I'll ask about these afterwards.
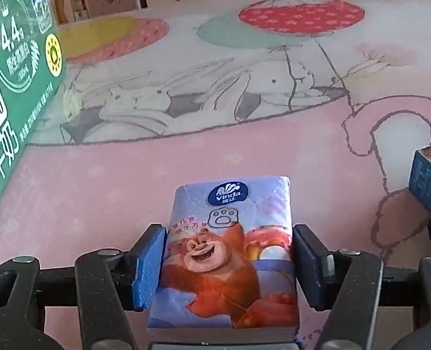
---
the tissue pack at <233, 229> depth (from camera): 13 centimeters
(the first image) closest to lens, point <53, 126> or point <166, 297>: point <166, 297>
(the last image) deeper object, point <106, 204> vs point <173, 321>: point <106, 204>
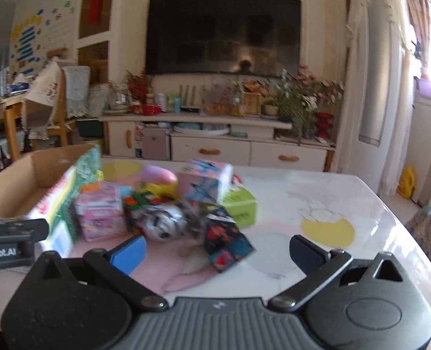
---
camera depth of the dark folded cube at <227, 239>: 27 centimeters
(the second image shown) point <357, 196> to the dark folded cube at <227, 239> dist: 39 centimeters
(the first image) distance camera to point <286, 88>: 28 centimeters
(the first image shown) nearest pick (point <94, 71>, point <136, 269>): point <136, 269>
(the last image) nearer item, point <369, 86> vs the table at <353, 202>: the table at <353, 202>
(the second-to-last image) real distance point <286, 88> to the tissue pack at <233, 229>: 17 centimeters
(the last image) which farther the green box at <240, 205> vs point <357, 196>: point <357, 196>
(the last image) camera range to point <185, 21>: 134 centimeters
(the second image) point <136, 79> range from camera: 153 centimeters
